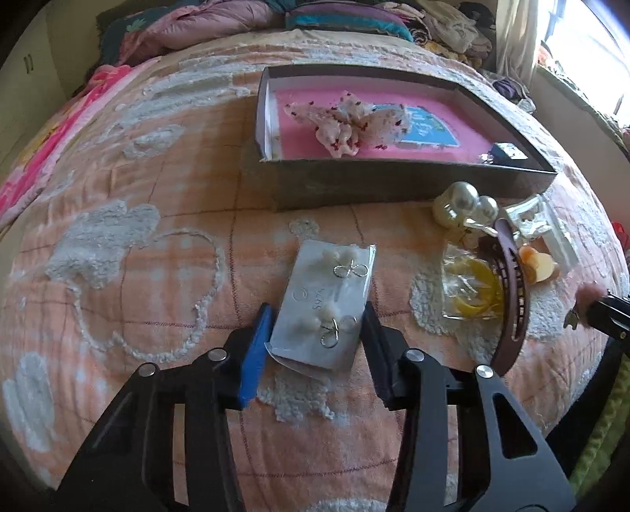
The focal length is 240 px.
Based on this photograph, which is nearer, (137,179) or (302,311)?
(302,311)

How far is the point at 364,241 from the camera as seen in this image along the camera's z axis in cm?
14.1

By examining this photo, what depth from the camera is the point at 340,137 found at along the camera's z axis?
0.502 feet

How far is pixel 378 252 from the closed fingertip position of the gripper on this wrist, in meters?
0.051

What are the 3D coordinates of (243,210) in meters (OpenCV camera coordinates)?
(-0.046, -0.026, 0.151)

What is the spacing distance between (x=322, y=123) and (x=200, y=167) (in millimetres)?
104

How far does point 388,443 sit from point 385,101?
333 millimetres

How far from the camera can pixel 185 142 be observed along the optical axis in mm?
197

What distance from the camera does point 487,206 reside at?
0.128m

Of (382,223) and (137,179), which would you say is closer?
(382,223)

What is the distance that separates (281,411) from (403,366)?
0.062m

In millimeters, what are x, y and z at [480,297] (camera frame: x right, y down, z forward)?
(99, 28, 119)

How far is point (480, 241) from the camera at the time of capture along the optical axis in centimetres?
13.4

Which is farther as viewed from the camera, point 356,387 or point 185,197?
point 185,197

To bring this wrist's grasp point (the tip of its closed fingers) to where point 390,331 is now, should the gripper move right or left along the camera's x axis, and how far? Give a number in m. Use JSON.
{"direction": "right", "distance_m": 0.031}

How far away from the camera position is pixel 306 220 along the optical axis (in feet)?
0.482

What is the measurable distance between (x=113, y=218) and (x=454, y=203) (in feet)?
0.826

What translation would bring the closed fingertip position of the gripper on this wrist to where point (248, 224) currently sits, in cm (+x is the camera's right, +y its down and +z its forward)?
(-4.0, -5.1, 1.4)

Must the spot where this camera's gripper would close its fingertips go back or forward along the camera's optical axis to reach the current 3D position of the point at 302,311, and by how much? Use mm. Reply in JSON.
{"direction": "back", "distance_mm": 20}

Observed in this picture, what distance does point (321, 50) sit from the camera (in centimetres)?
42.3

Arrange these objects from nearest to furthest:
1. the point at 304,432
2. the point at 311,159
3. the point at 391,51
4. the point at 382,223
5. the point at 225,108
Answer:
the point at 304,432 < the point at 311,159 < the point at 382,223 < the point at 225,108 < the point at 391,51

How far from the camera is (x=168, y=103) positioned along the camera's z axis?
0.267 m

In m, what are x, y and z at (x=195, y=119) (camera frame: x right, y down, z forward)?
(-0.136, -0.150, 0.224)

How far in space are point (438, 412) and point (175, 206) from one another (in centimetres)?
18.7

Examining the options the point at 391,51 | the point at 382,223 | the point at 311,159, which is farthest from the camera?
the point at 391,51

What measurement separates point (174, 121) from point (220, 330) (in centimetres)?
25.6

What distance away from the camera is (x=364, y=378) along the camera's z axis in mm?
104
